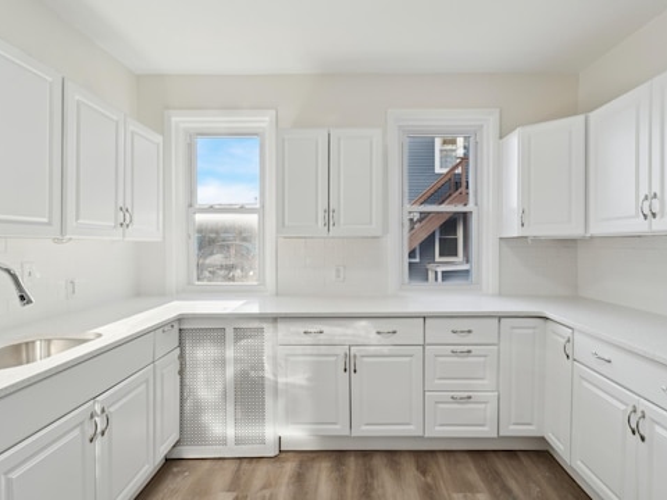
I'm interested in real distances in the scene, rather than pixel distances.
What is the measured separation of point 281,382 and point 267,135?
1854 millimetres

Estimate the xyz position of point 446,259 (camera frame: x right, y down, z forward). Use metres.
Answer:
(0.92, 0.07, 3.41)

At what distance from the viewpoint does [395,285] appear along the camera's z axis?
3.30 m

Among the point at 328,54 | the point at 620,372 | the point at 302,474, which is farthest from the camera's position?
the point at 328,54

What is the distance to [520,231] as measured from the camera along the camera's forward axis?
2.91 m

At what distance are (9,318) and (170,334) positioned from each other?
0.75 m

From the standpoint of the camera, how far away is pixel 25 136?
5.61ft

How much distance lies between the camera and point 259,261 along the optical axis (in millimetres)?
3391

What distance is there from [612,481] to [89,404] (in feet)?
7.46

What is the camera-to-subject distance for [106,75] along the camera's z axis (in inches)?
116

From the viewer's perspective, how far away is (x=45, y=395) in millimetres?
1476

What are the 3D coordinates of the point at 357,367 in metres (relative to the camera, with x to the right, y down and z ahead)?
(0.15, 0.73, 2.64)

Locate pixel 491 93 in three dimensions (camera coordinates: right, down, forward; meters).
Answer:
(1.22, -1.20, 3.24)

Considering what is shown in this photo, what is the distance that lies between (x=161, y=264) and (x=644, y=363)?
3.09 metres

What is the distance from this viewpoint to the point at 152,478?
2.45 meters

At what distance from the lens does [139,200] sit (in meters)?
2.64

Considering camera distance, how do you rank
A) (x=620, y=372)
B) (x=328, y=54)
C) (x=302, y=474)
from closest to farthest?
(x=620, y=372) → (x=302, y=474) → (x=328, y=54)

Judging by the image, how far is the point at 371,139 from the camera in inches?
116

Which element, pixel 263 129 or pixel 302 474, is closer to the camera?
pixel 302 474

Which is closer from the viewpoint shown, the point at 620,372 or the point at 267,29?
the point at 620,372

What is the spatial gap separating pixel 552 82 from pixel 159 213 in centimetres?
306

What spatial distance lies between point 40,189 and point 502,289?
9.74 ft

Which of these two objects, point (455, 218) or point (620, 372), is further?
point (455, 218)
